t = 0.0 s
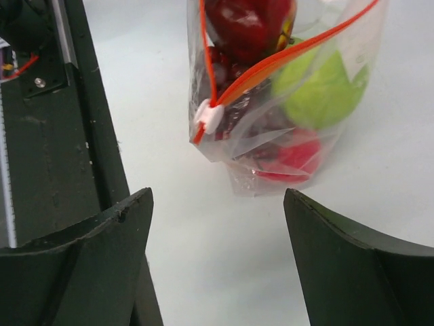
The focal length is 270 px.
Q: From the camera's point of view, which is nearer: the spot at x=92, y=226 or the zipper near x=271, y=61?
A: For the spot at x=92, y=226 versus the zipper near x=271, y=61, closer to the camera is the spot at x=92, y=226.
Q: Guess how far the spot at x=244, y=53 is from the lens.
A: The camera is separated from the spot at x=244, y=53 by 20.7 centimetres.
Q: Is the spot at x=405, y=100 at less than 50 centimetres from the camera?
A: Yes
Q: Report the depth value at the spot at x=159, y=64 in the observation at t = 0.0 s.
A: The spot at x=159, y=64 in the observation at t = 0.0 s is at a depth of 40.3 centimetres.
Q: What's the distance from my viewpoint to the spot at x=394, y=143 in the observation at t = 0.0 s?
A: Seen from the camera, the spot at x=394, y=143 in the observation at t = 0.0 s lies at a depth of 33.3 centimetres.
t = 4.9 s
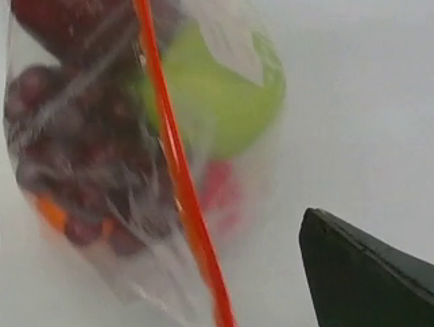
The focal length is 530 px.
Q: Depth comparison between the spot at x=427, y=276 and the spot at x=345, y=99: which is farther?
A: Out of the spot at x=427, y=276 and the spot at x=345, y=99, the one further from the camera is the spot at x=345, y=99.
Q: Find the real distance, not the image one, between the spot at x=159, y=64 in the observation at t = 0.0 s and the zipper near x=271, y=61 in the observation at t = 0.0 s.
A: Going straight from the spot at x=159, y=64 in the observation at t = 0.0 s to the zipper near x=271, y=61 in the observation at t = 0.0 s covers 29.6 centimetres.
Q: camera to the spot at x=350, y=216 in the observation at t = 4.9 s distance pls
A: Looking through the camera, the spot at x=350, y=216 in the observation at t = 4.9 s is about 42.6 centimetres away.
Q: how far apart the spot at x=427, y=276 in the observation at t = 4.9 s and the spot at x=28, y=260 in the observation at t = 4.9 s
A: A string stretched from the spot at x=427, y=276 in the observation at t = 4.9 s to the spot at x=28, y=260 in the observation at t = 4.9 s would measure 29.3 centimetres.
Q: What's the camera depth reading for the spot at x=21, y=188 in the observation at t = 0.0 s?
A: Relative to the camera, the spot at x=21, y=188 in the observation at t = 0.0 s sits at a depth of 36.9 centimetres.
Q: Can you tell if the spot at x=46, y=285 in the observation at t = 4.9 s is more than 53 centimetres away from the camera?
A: No
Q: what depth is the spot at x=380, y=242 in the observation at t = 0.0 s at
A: The spot at x=380, y=242 in the observation at t = 0.0 s lies at roughly 7.7 centimetres from the camera.
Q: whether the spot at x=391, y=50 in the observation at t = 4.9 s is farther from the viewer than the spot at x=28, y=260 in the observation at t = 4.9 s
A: Yes
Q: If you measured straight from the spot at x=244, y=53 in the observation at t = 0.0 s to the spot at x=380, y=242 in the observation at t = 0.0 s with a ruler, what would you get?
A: In the real scene, the spot at x=244, y=53 in the observation at t = 0.0 s and the spot at x=380, y=242 in the observation at t = 0.0 s are separated by 17.1 centimetres, point to point.
